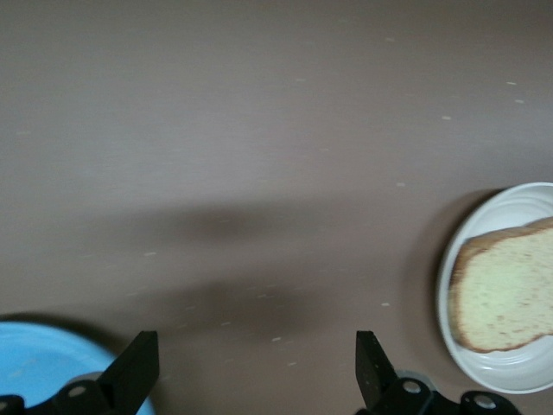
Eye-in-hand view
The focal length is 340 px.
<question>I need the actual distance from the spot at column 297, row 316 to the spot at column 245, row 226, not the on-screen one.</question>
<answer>9.1 cm.</answer>
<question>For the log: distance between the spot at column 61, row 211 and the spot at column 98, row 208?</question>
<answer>2.5 cm.</answer>
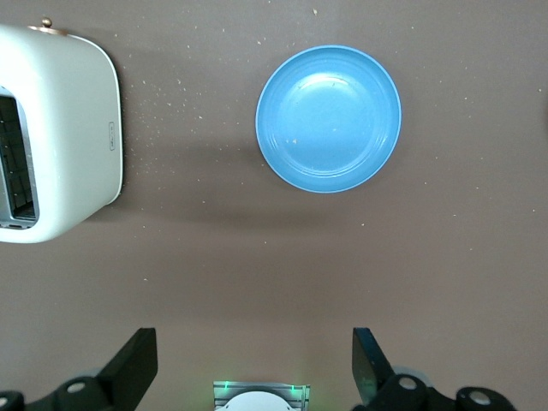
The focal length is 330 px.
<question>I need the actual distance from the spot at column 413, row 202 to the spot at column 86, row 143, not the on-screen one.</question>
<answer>46.4 cm.</answer>
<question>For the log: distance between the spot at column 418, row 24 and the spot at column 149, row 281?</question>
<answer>56.8 cm.</answer>
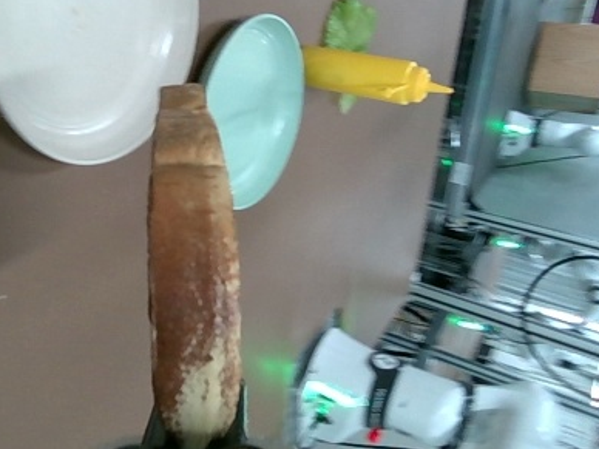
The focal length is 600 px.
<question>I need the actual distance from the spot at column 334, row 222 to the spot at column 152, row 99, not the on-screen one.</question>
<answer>57.4 cm.</answer>
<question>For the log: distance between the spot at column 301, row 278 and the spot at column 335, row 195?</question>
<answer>14.9 cm.</answer>
